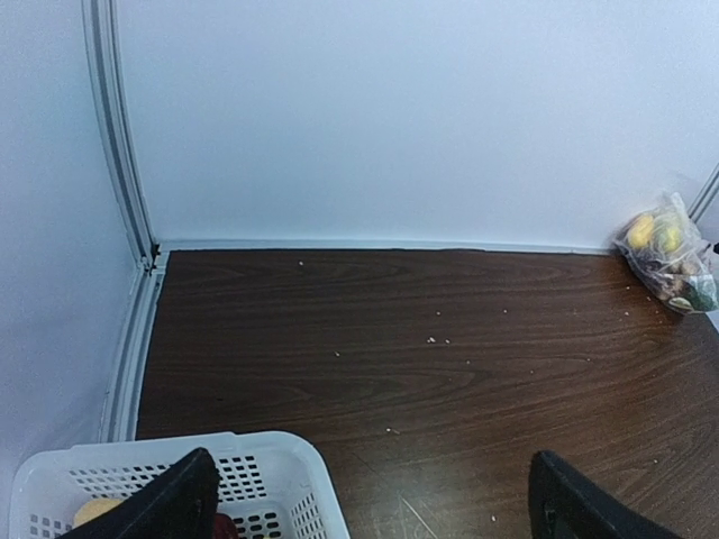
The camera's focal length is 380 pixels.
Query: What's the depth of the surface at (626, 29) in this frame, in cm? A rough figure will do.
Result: 39 centimeters
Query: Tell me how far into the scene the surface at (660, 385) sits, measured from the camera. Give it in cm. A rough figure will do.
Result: 48 centimeters
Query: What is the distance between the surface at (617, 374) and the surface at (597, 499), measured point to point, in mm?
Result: 553 millimeters
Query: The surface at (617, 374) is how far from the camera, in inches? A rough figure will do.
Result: 19 inches
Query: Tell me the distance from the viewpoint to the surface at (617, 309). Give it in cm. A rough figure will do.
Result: 60 centimeters
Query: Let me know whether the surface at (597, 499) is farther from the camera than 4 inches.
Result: no
